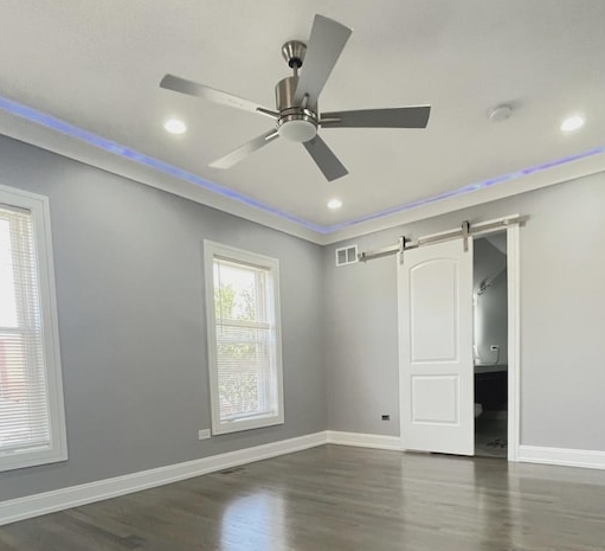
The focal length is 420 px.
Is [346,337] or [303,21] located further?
[346,337]

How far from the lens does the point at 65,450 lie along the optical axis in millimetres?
3082

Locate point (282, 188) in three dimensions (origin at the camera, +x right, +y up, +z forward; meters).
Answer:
(-0.20, 0.88, 4.28)

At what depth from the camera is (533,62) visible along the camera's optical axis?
2.38 meters

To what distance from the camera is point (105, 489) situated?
10.8ft

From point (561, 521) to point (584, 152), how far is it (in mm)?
2933

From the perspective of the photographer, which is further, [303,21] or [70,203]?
[70,203]

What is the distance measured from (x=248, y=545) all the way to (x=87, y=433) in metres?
1.61

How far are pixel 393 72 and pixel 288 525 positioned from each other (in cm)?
283

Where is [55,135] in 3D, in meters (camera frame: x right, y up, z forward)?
(-1.83, 1.04, 3.17)

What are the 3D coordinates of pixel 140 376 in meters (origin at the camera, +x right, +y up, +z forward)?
(-1.37, -0.85, 3.60)

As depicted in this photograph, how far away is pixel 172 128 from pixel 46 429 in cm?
233

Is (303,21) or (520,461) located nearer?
(303,21)

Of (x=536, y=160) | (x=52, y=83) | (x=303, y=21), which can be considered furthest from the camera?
(x=536, y=160)

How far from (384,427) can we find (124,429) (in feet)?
9.40

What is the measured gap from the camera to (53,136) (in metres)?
3.16

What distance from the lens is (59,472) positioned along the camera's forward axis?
3058mm

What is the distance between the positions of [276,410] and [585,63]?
4.17m

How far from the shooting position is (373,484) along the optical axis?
343 cm

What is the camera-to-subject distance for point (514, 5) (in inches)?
77.9

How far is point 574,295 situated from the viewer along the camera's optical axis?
12.2 feet

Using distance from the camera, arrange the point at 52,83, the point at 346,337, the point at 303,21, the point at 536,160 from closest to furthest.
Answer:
1. the point at 303,21
2. the point at 52,83
3. the point at 536,160
4. the point at 346,337

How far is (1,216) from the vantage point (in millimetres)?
2960
